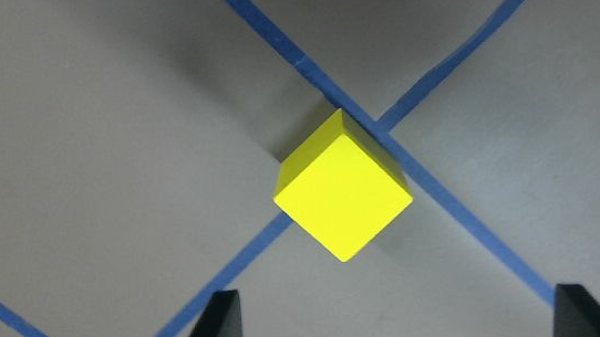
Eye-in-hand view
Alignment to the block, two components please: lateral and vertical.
Needs 1.9cm left and 1.2cm up to point at the block.
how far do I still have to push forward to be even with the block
About 8.9cm along the axis.
